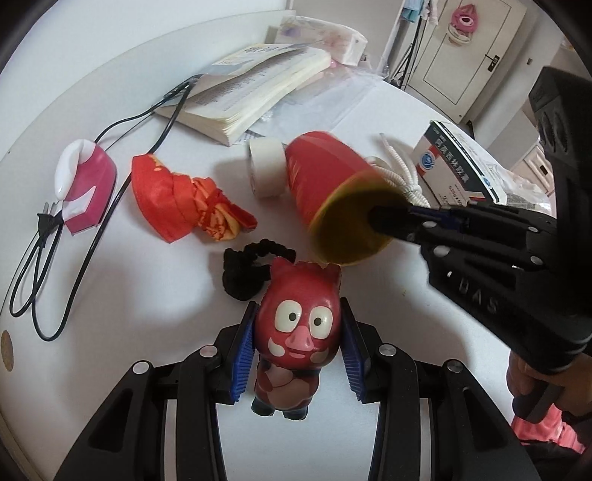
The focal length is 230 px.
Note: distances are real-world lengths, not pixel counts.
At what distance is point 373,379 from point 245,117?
0.22 m

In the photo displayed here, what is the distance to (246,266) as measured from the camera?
5.46 inches

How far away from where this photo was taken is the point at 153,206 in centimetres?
12.7

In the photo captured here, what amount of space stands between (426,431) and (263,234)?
19.1 centimetres

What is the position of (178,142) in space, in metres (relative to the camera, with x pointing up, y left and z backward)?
(0.102, 0.120, -0.200)

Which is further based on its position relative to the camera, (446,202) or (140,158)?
(446,202)

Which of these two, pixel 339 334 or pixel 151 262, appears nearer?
pixel 339 334

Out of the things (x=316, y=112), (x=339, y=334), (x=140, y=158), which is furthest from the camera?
(x=316, y=112)

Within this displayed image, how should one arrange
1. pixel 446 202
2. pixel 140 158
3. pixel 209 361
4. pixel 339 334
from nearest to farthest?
1. pixel 209 361
2. pixel 339 334
3. pixel 140 158
4. pixel 446 202

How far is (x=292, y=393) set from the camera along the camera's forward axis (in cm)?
8.3

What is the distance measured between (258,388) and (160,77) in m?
0.32

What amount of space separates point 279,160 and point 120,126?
0.696ft

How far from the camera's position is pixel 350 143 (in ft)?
0.75

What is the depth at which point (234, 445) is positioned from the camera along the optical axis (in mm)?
100

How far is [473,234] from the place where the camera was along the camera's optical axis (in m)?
0.12

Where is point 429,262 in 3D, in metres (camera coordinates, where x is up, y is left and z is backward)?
(-0.008, -0.056, -0.086)

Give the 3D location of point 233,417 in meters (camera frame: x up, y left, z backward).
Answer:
(-0.111, 0.040, -0.110)

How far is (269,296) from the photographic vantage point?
0.10 m

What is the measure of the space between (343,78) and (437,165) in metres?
0.21

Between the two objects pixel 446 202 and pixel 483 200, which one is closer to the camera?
pixel 483 200

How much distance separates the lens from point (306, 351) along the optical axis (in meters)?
0.08

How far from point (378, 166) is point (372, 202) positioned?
0.08m

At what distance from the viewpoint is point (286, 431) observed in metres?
0.11
